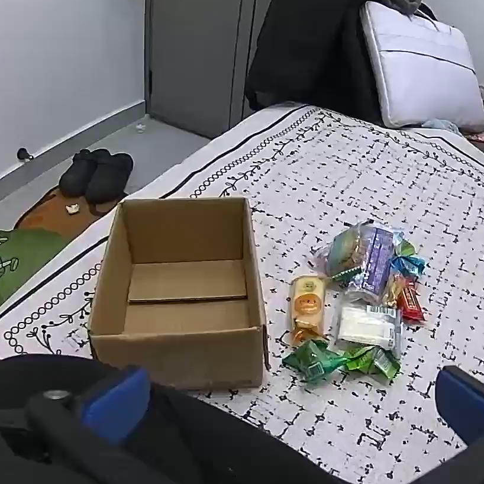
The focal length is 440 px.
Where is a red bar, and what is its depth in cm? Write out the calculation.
Position in the image: (408, 305)
Edge pixels: (401, 286), (415, 324)
Size in pixels = √((415 - 401)² + (324 - 286)²) = 40 px
Real size ≈ 4.9 cm
Depth = focal length × real size / size in pixels = 440 × 4.9 / 40 = 53.9 cm
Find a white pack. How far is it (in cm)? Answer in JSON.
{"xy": [367, 328], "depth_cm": 45.9}
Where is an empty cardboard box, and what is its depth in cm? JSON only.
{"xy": [180, 290], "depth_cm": 50.1}
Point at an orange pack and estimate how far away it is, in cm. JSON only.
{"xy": [307, 307], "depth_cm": 46.9}
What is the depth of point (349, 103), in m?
0.866
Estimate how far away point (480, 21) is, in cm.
100.1
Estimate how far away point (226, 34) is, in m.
1.404
